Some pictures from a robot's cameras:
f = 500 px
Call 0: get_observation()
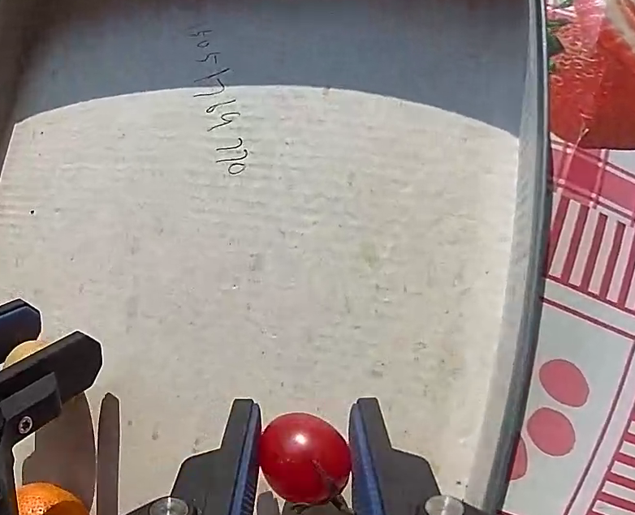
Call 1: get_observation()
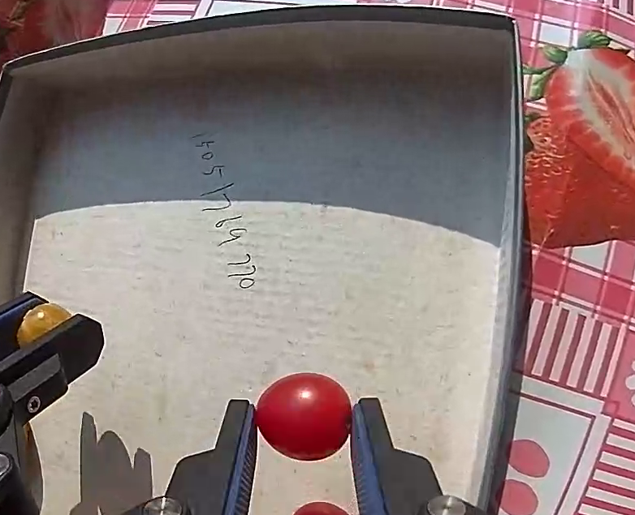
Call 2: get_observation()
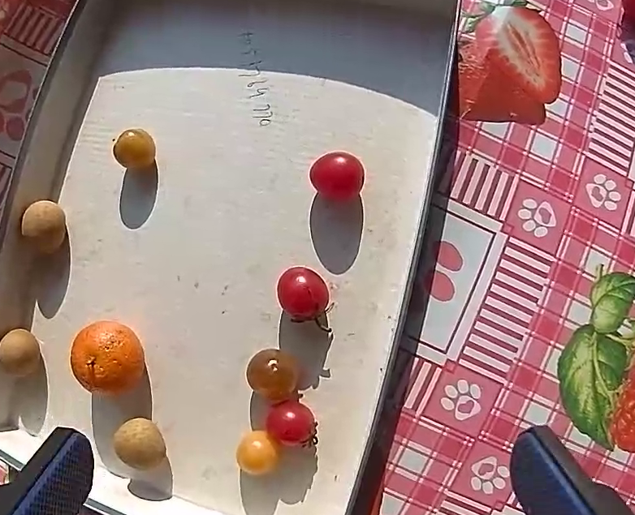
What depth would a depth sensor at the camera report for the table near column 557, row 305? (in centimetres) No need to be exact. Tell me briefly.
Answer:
22 cm, roughly.
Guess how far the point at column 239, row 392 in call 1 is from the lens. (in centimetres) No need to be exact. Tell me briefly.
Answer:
About 17 cm from the camera.
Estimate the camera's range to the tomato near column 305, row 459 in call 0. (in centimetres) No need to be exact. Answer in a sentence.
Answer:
It's 11 cm away.
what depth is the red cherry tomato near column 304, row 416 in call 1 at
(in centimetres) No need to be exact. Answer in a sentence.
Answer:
I'd say 11 cm.
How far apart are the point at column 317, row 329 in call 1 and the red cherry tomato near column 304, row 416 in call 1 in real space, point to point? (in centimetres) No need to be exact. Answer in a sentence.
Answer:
I'd say 5 cm.
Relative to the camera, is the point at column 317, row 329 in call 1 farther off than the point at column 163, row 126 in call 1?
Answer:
No.
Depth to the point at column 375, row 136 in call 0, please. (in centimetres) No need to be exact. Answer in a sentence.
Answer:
The point at column 375, row 136 in call 0 sits about 14 cm away.
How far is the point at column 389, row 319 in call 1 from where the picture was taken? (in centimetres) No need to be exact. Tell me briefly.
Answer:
16 cm or so.
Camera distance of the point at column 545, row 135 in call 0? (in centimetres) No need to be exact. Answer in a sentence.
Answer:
Its depth is about 10 cm.
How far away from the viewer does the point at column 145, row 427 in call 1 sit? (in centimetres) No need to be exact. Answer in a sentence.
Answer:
Its depth is about 17 cm.
